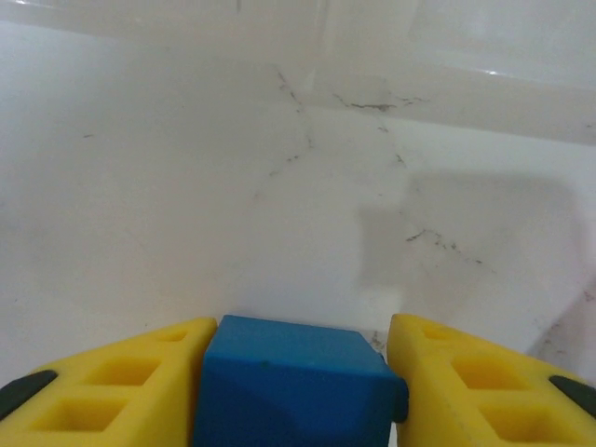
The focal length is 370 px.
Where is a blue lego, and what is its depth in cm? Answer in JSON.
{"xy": [279, 391], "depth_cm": 7.1}
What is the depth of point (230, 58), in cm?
10.2
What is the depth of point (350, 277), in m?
0.105
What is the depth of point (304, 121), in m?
0.104
